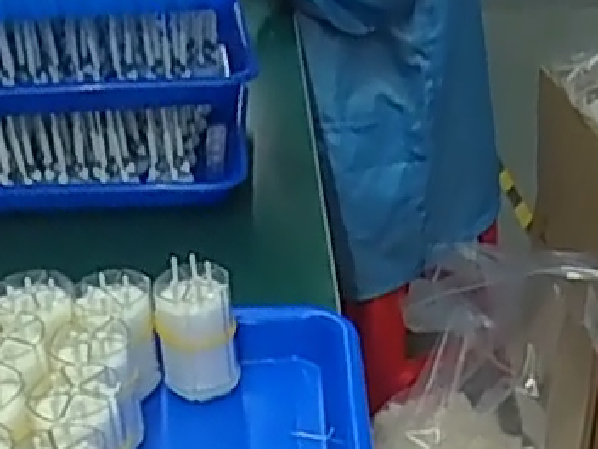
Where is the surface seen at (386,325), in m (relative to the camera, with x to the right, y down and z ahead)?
(0.137, 0.158, 1.537)

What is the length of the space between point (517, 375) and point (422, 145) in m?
0.378

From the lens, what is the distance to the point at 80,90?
0.753 metres

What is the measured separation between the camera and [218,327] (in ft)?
1.635

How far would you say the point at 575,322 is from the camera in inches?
43.44

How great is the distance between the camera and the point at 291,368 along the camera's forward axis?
20.96 inches

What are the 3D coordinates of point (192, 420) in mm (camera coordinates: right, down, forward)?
(-55, 102, 512)

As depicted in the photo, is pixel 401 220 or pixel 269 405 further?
pixel 401 220

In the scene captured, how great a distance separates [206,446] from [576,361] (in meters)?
0.747

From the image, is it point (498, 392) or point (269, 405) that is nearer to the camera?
point (269, 405)

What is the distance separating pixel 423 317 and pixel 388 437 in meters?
0.167

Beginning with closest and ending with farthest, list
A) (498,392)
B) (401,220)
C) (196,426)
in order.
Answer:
(196,426), (498,392), (401,220)

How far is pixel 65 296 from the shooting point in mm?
499

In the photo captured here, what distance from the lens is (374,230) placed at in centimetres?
141.7

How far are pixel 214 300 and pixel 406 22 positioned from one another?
86.2 cm

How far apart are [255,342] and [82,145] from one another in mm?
329

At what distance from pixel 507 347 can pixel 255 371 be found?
76.4cm

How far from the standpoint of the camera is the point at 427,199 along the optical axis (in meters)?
1.438

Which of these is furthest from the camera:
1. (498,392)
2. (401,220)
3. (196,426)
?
(401,220)

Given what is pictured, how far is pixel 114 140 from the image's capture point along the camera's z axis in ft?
2.631

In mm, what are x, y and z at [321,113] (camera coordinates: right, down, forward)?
(31, -152, 1354)

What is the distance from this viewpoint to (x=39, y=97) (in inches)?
29.65

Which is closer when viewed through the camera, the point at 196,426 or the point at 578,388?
the point at 196,426
